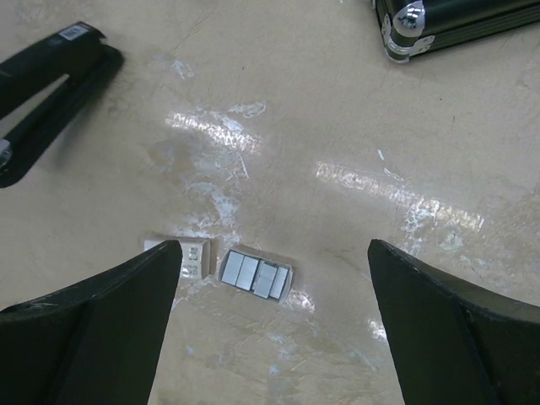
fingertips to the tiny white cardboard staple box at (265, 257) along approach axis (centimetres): 6.7
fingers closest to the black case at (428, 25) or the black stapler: black case
